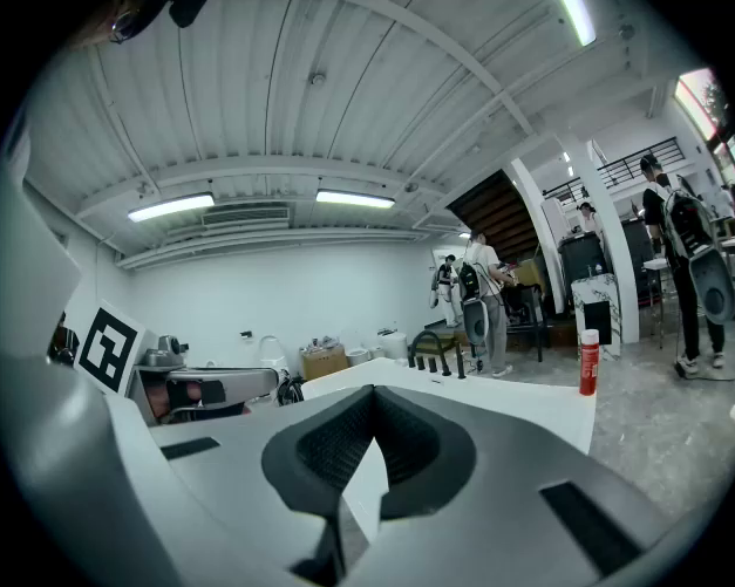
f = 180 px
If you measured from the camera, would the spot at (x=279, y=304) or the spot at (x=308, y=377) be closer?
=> the spot at (x=308, y=377)
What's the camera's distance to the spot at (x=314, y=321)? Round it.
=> 3.8 meters
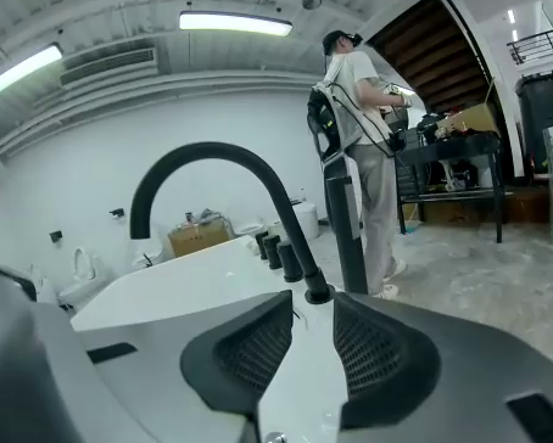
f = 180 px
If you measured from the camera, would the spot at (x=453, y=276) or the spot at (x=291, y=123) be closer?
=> the spot at (x=453, y=276)
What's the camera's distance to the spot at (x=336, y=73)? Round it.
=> 0.9 meters
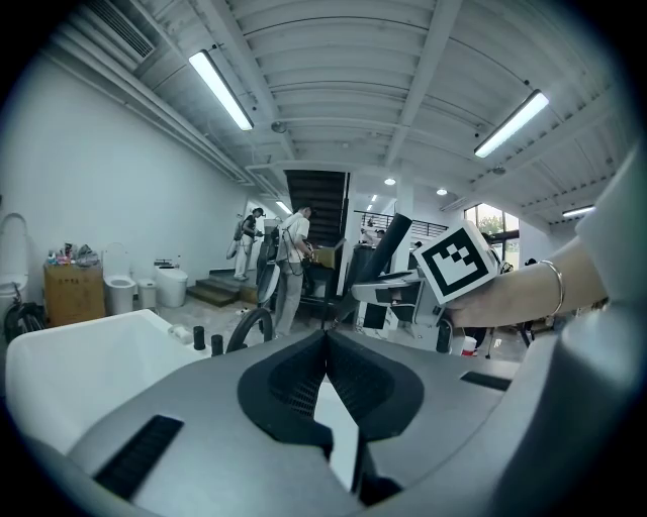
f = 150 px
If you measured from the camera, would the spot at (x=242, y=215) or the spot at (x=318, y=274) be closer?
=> the spot at (x=318, y=274)
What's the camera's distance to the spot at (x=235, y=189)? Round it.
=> 4.2 meters
